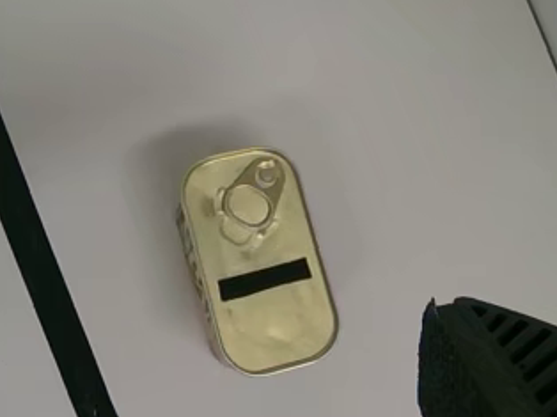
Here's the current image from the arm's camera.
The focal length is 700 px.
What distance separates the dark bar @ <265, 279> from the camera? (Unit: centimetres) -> around 31.3 centimeters
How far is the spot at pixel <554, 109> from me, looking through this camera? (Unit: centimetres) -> around 41.9 centimeters
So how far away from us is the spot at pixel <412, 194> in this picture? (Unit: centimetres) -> around 38.8 centimeters
